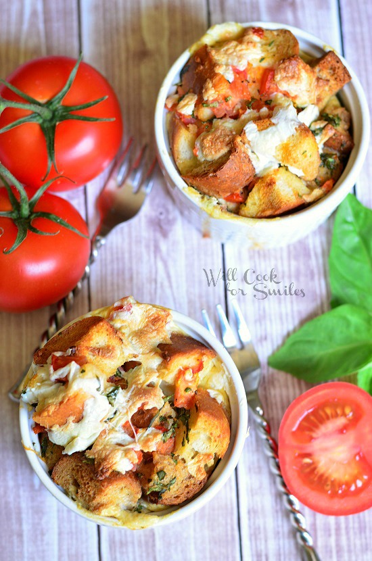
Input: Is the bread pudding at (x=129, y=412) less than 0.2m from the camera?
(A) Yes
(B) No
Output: (B)
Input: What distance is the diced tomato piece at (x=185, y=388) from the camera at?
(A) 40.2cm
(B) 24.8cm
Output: (A)
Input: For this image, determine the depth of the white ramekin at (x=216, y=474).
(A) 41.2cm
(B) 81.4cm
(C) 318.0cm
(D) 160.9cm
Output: (A)
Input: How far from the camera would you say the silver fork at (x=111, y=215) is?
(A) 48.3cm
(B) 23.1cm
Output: (A)
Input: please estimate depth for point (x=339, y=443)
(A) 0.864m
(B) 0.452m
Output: (B)
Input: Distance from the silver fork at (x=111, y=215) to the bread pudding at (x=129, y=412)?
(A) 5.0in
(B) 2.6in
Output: (A)
